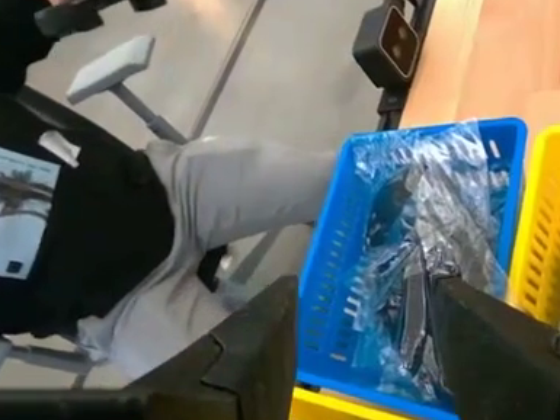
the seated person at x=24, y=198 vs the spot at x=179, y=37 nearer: the seated person at x=24, y=198
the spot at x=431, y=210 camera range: 22.1cm
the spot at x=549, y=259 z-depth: 21.6cm
